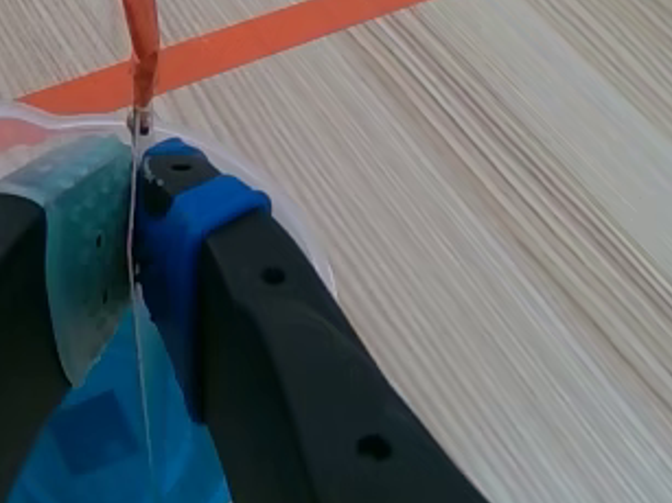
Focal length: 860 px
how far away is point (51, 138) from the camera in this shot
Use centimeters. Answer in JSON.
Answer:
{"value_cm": 28.4}
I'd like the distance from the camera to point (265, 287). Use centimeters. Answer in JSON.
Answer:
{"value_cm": 8.5}
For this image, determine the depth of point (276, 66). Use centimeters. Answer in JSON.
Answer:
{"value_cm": 32.4}
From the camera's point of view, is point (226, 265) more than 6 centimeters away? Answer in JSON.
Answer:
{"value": true}
